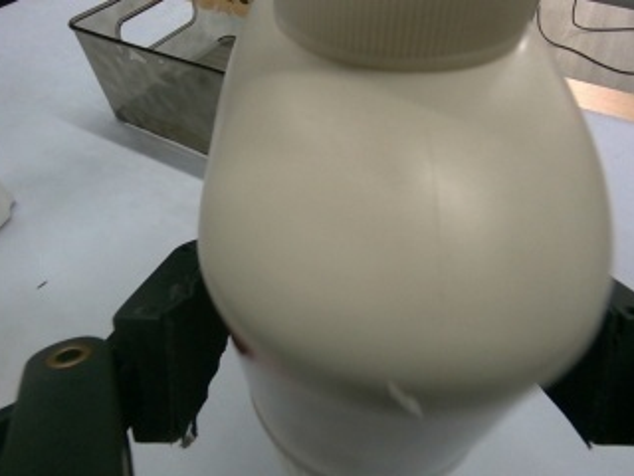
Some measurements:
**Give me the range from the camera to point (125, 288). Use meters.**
It's roughly 0.249 m from the lens.

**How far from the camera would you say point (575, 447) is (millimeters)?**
191 mm from the camera.

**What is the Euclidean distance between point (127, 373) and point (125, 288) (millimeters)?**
Straight line: 197 mm.

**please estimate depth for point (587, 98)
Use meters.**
Somewhere near 0.388 m.

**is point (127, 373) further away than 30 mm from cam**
yes

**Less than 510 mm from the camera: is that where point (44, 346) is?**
yes

